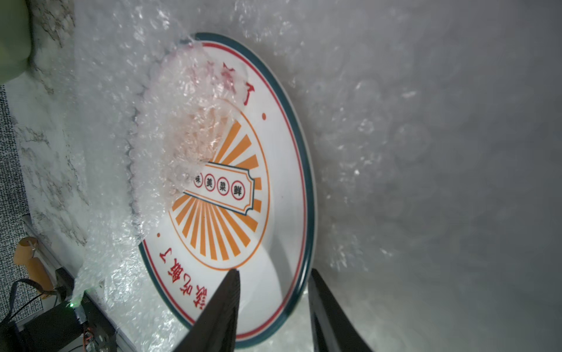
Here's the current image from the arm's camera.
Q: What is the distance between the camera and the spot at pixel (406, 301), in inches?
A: around 4 inches
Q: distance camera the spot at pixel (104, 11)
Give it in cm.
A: around 17 centimetres
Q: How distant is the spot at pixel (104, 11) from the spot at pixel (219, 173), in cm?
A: around 17 centimetres
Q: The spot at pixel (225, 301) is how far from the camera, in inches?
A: around 3 inches
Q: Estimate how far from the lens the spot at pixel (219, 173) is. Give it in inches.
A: around 5 inches
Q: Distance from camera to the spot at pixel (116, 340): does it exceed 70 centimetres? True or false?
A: false
